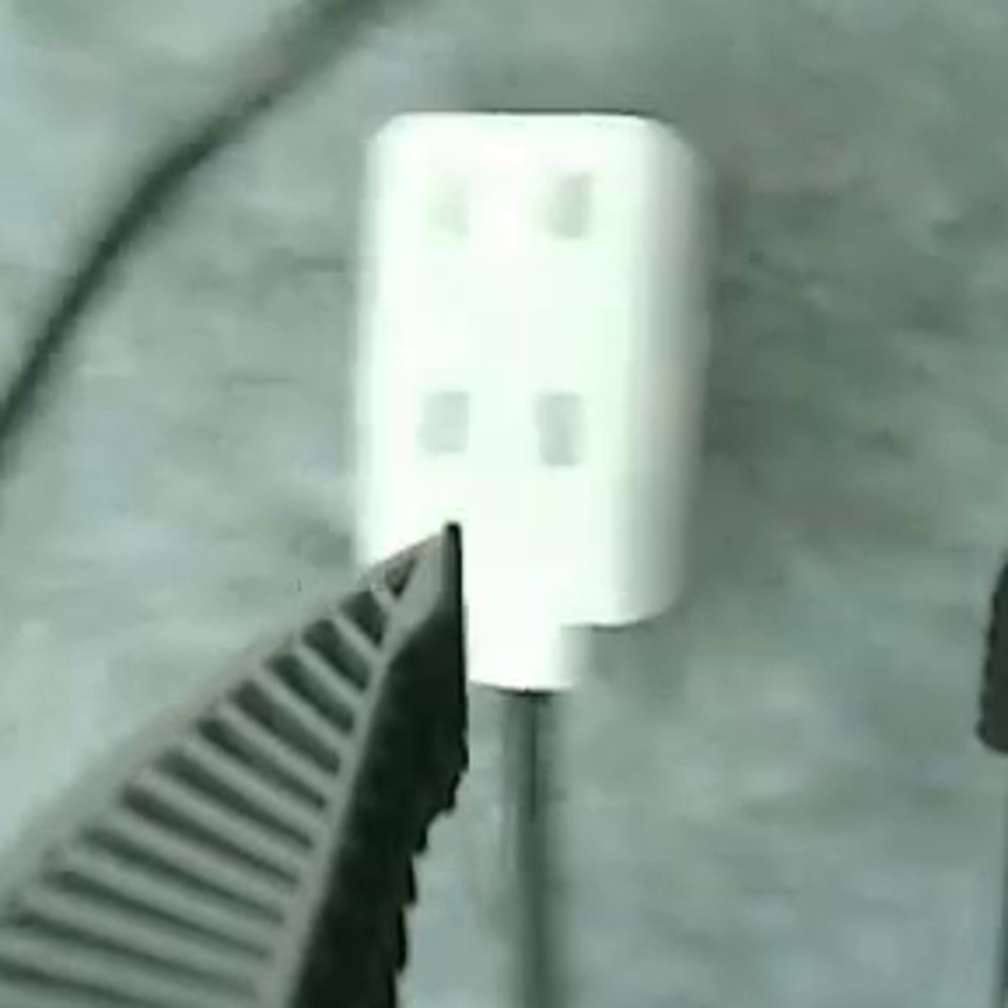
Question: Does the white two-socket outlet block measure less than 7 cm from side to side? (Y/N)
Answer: Y

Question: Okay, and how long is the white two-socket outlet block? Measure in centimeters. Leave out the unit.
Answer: 5.5

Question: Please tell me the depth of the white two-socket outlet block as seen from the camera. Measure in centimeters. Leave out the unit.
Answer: 15.3

